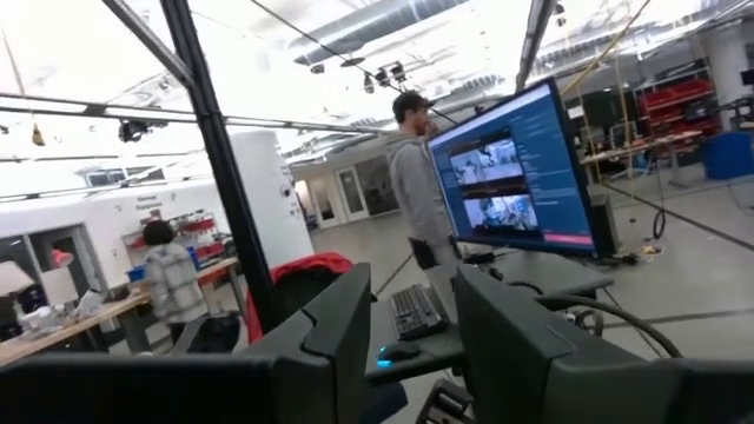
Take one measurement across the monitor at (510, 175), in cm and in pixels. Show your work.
Real size ~ 41.5 cm
Edges: (491, 108), (532, 248)
Size in the image = sqrt((532 - 491)**2 + (248 - 108)**2) = 146 px
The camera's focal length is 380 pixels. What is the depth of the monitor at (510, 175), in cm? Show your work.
Depth = focal length * real size / size in the image = 380 * 41.5 / 146 = 108.0 cm
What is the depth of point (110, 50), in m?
3.391
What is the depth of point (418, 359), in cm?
106.7
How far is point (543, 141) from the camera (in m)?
0.917
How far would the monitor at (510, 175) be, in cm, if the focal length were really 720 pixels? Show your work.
Depth = focal length * real size / size in the image = 720 * 41.5 / 146 = 204.7 cm
